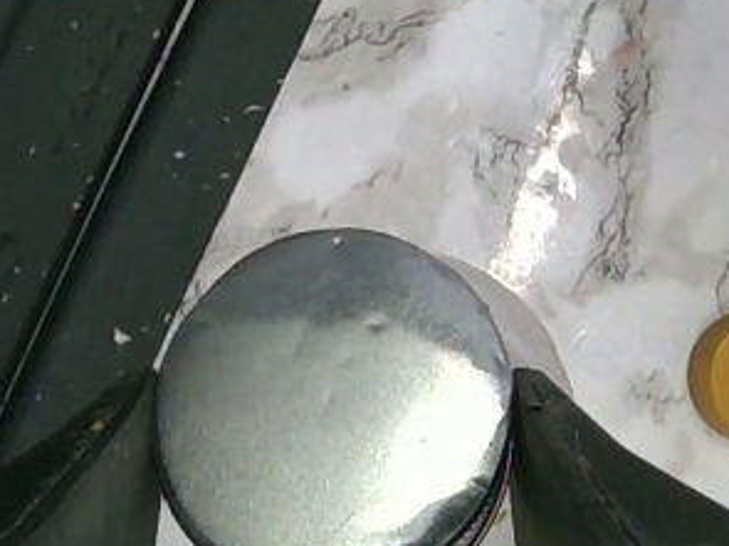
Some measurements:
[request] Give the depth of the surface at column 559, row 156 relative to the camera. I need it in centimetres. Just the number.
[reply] 29.6
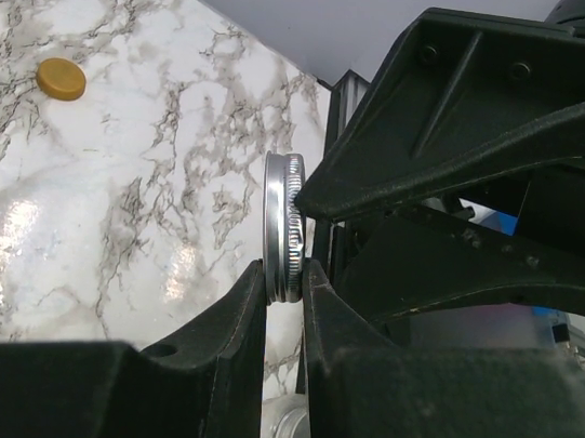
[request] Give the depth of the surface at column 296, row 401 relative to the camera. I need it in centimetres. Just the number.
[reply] 28.8
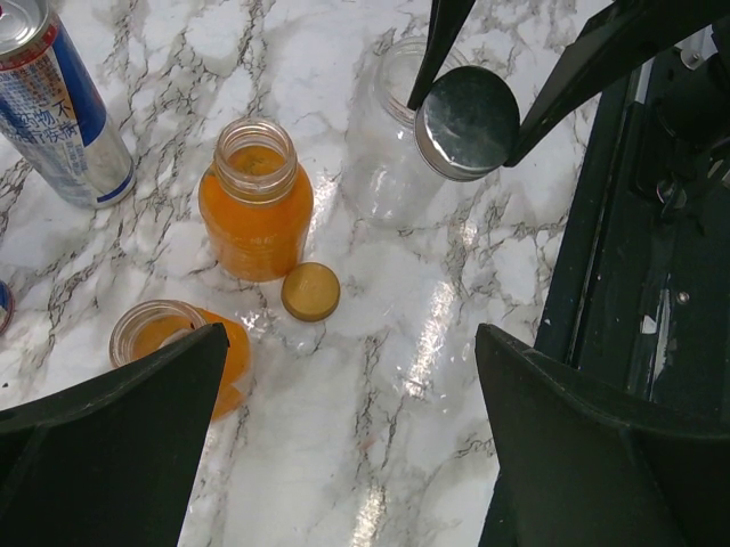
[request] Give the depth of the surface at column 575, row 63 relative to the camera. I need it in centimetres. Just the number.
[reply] 19.1
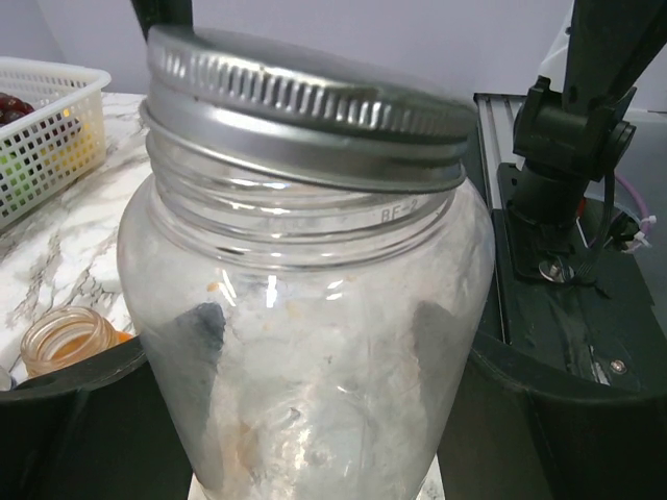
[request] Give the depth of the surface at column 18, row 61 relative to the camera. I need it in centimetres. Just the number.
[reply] 52.7
